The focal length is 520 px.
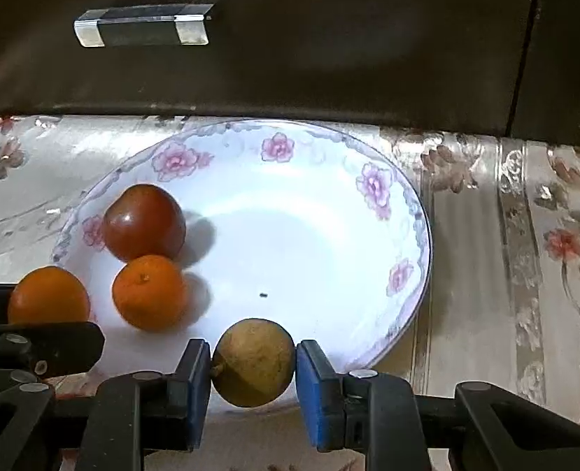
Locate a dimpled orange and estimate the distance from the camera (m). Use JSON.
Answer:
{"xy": [149, 292], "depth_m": 0.219}

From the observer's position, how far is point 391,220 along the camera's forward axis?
247 millimetres

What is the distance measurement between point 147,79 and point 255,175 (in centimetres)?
10.6

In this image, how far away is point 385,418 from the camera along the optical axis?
81 millimetres

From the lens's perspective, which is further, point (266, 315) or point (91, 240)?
point (91, 240)

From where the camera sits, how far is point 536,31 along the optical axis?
0.24 metres

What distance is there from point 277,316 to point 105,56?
8.35 inches

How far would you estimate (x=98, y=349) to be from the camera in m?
0.17

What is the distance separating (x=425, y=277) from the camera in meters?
0.21

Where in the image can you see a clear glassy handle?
[145,23]

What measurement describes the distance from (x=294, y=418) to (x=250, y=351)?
0.09 meters

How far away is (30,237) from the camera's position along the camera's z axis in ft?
0.95

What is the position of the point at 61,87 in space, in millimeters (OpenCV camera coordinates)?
(-166, -109, 341)

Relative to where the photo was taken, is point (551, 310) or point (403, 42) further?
point (403, 42)

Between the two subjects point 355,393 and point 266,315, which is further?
point 266,315

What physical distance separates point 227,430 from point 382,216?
124 millimetres

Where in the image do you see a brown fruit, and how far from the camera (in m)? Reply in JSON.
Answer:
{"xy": [252, 362], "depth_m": 0.131}

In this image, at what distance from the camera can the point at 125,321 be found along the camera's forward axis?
9.20 inches

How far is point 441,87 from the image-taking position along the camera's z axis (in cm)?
28.3

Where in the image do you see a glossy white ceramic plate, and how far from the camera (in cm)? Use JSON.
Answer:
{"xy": [395, 224], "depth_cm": 24.4}

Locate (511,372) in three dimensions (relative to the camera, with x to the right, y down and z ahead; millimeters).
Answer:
(99, 60, 209)
